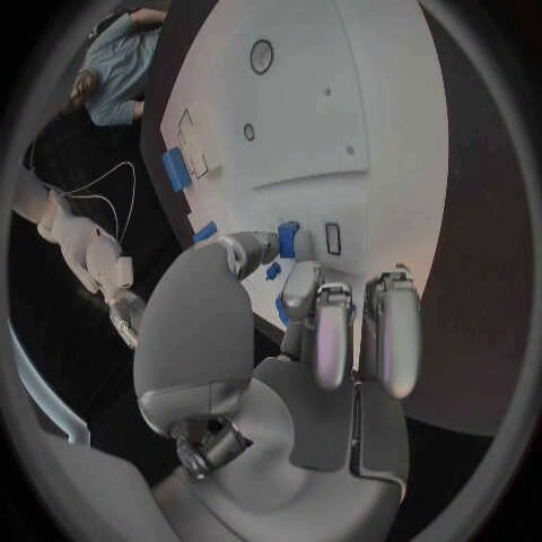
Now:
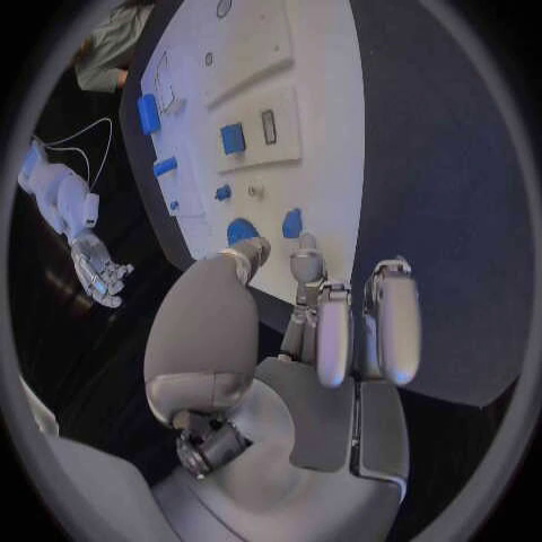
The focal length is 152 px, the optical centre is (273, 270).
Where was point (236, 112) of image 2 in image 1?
[291, 207]
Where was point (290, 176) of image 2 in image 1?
[351, 282]
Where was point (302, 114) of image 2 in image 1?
[370, 232]
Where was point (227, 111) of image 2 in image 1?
[279, 201]
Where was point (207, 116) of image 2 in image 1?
[252, 196]
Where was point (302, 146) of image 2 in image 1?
[366, 261]
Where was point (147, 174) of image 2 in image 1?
[181, 219]
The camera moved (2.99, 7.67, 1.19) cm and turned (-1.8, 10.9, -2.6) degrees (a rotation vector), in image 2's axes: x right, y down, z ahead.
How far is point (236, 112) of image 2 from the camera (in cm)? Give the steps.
Same point in image 1: (291, 207)
Lens distortion: too large to triangulate
Estimated depth ≈ 11.8 cm
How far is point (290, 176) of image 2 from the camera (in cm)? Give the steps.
Same point in image 1: (351, 282)
Lens distortion: too large to triangulate
Estimated depth ≈ 13.1 cm
